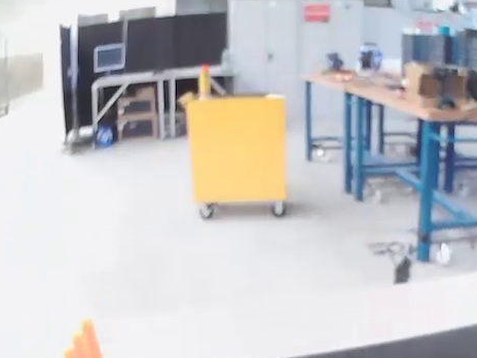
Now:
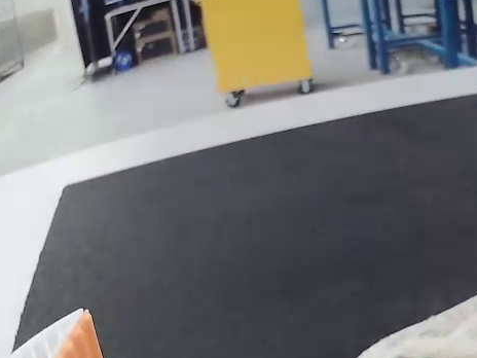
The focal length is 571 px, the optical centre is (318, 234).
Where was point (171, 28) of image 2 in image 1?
[154, 110]
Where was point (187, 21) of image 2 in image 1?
[171, 105]
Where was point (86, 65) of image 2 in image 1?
[68, 131]
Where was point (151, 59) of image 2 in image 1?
[131, 138]
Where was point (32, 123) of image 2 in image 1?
[8, 187]
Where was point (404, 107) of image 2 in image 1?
[372, 346]
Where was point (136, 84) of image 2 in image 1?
[113, 167]
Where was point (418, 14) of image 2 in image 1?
[399, 133]
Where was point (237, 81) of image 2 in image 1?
[213, 194]
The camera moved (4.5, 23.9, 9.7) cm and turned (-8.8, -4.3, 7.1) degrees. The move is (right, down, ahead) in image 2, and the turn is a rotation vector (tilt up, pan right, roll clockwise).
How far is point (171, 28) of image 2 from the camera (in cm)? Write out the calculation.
In image 1: (154, 110)
Lens distortion: too large to triangulate
Depth ≈ 634.3 cm
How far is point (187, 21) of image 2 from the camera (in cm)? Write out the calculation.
In image 1: (171, 105)
Lens distortion: too large to triangulate
Depth ≈ 630.5 cm
